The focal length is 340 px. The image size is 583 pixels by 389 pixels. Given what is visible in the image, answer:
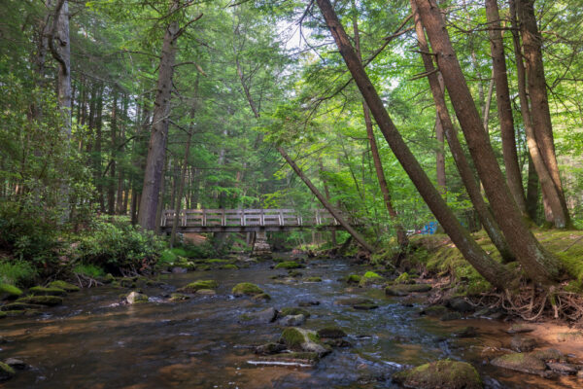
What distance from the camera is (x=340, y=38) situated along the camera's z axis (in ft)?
17.0

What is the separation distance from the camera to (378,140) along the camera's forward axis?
14867 mm

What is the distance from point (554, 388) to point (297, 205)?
45.6ft

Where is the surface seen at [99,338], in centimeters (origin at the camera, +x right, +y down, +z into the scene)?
(-241, 181, 421)

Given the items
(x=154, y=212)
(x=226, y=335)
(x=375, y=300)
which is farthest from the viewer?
(x=154, y=212)

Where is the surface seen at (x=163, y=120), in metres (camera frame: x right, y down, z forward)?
(-4.52, -2.63, 11.88)

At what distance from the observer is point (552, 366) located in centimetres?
311

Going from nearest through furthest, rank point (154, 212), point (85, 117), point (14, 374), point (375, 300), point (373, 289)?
1. point (14, 374)
2. point (375, 300)
3. point (373, 289)
4. point (154, 212)
5. point (85, 117)

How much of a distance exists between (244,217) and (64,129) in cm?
1198

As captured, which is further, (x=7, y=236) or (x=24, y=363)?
(x=7, y=236)

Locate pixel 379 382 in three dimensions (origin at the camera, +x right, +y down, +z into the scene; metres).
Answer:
(0.79, 1.70, 3.03)

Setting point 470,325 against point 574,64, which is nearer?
point 470,325

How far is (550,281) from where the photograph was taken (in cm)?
442

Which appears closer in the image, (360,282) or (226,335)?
(226,335)

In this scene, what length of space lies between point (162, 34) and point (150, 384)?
19.0 feet

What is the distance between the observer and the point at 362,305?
236 inches

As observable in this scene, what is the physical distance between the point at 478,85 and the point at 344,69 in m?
10.2

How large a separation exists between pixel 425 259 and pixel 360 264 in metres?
4.59

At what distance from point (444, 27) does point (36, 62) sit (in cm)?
1356

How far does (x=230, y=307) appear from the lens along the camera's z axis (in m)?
6.17

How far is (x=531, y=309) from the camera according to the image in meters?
4.51

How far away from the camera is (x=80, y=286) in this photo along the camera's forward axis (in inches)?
306

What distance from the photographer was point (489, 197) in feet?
14.4
